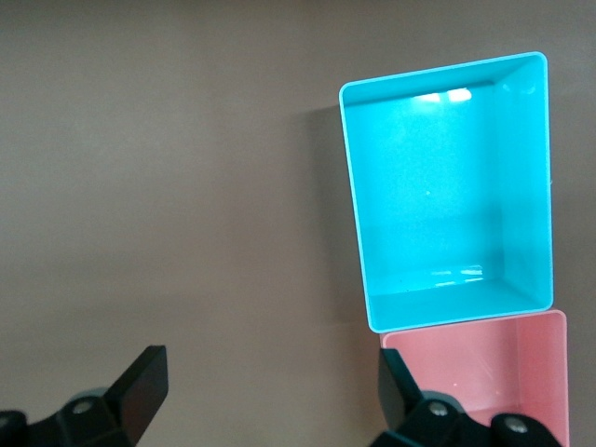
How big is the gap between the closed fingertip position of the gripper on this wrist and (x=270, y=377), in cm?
48.0

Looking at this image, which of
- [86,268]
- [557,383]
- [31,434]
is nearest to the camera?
[31,434]

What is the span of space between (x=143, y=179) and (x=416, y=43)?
440 millimetres

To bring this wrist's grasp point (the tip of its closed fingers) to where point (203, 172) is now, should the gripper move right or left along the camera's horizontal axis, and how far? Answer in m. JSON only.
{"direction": "left", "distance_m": 0.134}

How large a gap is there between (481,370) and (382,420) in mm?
186

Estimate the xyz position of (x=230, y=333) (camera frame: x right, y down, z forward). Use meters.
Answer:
(-0.114, 0.178, 0.587)

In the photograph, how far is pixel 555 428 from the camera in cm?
51.3

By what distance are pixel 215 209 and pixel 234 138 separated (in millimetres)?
110

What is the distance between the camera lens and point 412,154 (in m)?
0.527

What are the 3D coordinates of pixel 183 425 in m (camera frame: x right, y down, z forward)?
(-0.203, 0.349, 0.623)

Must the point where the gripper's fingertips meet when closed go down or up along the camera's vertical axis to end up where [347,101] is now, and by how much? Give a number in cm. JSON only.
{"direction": "up", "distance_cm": 22.9}

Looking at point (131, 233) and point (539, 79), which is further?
point (131, 233)

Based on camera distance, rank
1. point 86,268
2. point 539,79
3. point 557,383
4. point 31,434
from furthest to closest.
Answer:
point 86,268, point 557,383, point 539,79, point 31,434

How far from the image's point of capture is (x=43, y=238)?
1.856 ft

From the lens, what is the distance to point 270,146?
0.528 m

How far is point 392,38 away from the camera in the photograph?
0.496 m

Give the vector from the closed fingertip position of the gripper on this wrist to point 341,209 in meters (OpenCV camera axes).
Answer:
(0.072, -0.084, 0.379)

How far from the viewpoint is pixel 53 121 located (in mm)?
530

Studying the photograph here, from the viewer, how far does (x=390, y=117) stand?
0.518 metres

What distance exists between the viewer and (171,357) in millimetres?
598

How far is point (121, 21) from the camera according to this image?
1.645 feet

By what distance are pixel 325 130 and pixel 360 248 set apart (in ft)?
0.599

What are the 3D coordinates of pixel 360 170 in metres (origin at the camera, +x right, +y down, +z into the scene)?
(0.090, -0.080, 0.534)

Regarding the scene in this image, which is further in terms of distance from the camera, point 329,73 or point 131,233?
point 131,233

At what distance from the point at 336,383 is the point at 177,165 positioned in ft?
1.423

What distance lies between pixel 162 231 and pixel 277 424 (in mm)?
381

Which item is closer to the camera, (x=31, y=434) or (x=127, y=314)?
(x=31, y=434)
